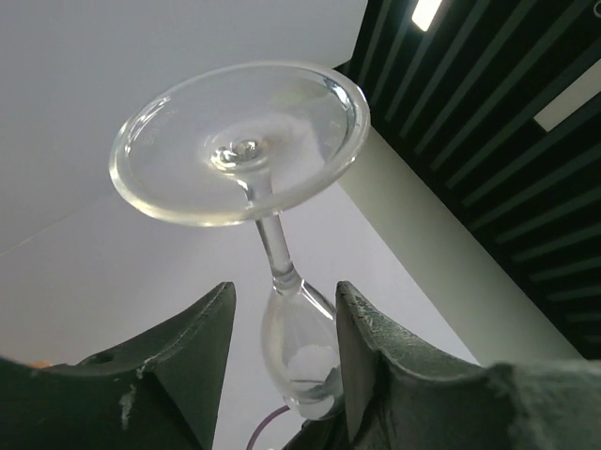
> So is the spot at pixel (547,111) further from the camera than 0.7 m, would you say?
Yes.
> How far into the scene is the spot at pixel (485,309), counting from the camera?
The depth is 2.18 m.
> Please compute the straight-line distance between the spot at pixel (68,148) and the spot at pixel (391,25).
About 1.81 m apart.
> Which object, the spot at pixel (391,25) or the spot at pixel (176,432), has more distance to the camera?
The spot at pixel (391,25) is further.
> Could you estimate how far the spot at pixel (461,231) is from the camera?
2.35 m or so.
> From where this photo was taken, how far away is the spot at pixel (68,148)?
0.66 m, roughly.
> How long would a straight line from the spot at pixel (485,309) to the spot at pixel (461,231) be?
Approximately 0.51 m.
